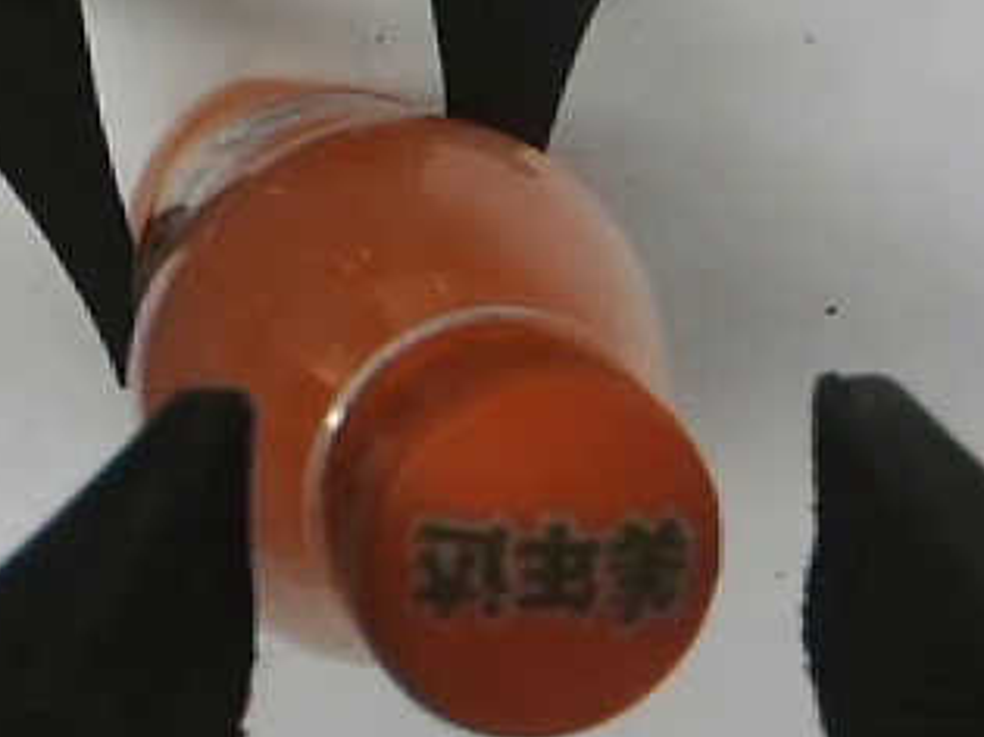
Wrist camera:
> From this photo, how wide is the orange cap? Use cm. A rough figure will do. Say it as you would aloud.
three centimetres
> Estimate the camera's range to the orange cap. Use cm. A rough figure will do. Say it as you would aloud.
twelve centimetres
